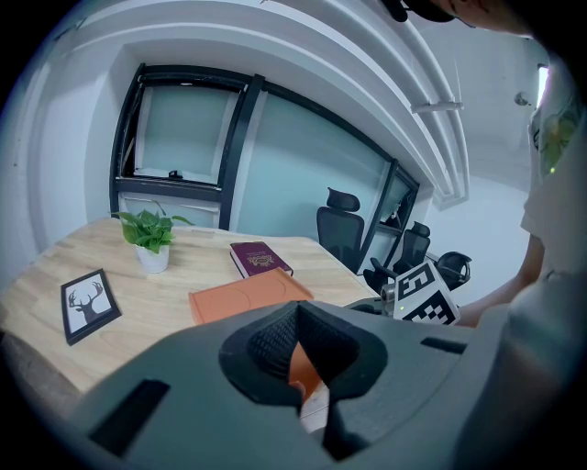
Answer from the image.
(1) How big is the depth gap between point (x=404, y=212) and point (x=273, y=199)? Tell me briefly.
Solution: The front-to-back separation from point (x=273, y=199) back to point (x=404, y=212) is 34.2 in.
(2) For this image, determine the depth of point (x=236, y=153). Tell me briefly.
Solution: In camera coordinates, point (x=236, y=153) has a depth of 32.1 in.
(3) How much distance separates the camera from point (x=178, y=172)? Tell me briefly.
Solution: Looking through the camera, point (x=178, y=172) is about 33.5 in away.
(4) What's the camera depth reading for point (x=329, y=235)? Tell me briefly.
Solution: Point (x=329, y=235) has a depth from the camera of 39.4 in.
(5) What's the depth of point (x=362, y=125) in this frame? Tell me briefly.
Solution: The distance from the camera to point (x=362, y=125) is 38.6 in.
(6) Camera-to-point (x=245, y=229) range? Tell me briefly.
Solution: Measured from the camera, point (x=245, y=229) is 44.7 in away.
